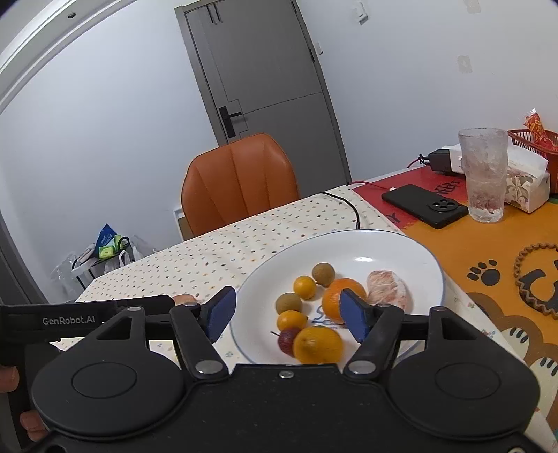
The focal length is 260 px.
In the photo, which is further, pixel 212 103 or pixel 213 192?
pixel 212 103

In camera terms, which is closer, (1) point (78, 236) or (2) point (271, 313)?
(2) point (271, 313)

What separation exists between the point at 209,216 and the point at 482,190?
94.2cm

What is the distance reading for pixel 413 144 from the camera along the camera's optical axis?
3.219 ft

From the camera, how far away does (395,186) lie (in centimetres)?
49.8

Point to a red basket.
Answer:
(552, 166)

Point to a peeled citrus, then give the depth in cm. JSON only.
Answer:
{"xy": [387, 289], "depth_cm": 22.1}

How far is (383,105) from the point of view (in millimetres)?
1085

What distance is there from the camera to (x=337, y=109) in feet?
5.570

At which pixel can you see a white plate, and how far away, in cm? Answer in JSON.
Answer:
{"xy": [412, 251], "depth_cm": 24.5}

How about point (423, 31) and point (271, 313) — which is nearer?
point (271, 313)

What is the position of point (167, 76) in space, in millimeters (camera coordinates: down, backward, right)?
(-1112, -1496, -865)

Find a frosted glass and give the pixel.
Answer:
(483, 174)

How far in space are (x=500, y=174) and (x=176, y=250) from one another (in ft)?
2.036

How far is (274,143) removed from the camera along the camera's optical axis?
970 millimetres

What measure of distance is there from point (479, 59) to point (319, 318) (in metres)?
0.768

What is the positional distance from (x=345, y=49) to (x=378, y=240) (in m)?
1.356

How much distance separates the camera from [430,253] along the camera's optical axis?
222 millimetres

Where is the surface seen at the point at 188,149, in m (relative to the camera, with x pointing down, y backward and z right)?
(-0.587, -1.738, -0.716)

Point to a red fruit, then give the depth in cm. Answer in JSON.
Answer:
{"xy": [287, 340], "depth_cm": 20.5}

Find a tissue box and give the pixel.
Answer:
(527,181)

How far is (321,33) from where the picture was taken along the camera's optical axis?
132.8 centimetres

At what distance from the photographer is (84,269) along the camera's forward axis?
1.658 m
